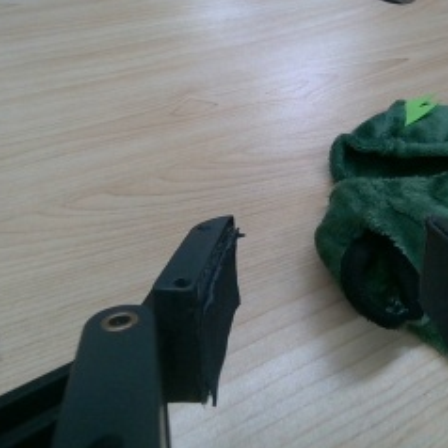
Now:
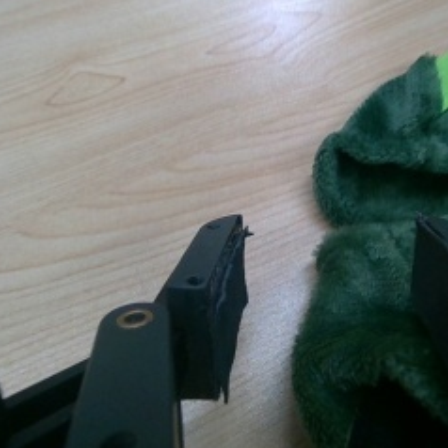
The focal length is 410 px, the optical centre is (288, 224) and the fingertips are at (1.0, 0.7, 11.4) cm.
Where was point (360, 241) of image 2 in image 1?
[355, 186]
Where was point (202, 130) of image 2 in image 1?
[262, 134]
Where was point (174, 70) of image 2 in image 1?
[246, 101]
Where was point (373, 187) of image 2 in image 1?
[364, 166]
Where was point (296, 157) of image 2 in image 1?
[318, 152]
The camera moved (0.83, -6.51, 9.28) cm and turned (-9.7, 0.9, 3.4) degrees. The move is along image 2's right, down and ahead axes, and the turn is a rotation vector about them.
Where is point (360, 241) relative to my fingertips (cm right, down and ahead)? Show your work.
Match in image 1: (355, 186)
Lens distortion: small
Corrected for the turn = (355, 186) rotated by (9.7, -0.9, -3.4) degrees = (346, 111)
Disparity in y = 111 - 241 = -130 px
Pixels from centre = 111 - 224 = -113 px
Depth = (focal length × move down - pixels from centre × move ahead) / disparity = (410 × (-6.51) - (-113) × 9.28) / (-130) = (-2669.1 - (-1048.64)) / (-130) = -1620.46 / (-130) = 12.5 cm
Right of the camera = (x - centre x) × depth / focal length = (360 - 288) × 12.5 / 410 = 2.2 cm
Down from the camera = (y - centre y) × depth / focal length = (241 - 224) × 12.5 / 410 = 0.5 cm
From the fingertips = (right, down, depth) - fingertips = (2.2, 0.5, 12.5) - (1.0, 0.7, 11.4) = (1.2, -0.2, 1.1) cm
If I closed now, would that point be between the fingertips? maybe
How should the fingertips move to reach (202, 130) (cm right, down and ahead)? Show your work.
Match in image 1: (262, 134)
Lens distortion: small
Corrected for the turn = (262, 134) rotated by (9.7, -0.9, -3.4) degrees = (246, 60)
Disparity in y = 60 - 130 = -70 px
Pixels from centre = 60 - 224 = -164 px
Depth = (focal length × move down - pixels from centre × move ahead) / disparity = (410 × (-6.51) - (-164) × 9.28) / (-70) = (-2669.1 - (-1521.92)) / (-70) = -1147.18 / (-70) = 16.4 cm
Right of the camera = (x - centre x) × depth / focal length = (202 - 288) × 16.4 / 410 = -3.4 cm
Down from the camera = (y - centre y) × depth / focal length = (130 - 224) × 16.4 / 410 = -3.8 cm
From the fingertips = (right, down, depth) - fingertips = (-3.4, -3.8, 16.4) - (1.0, 0.7, 11.4) = (-4.4, -4.5, 5.0) cm
If I closed now, would that point be between the fingertips? no
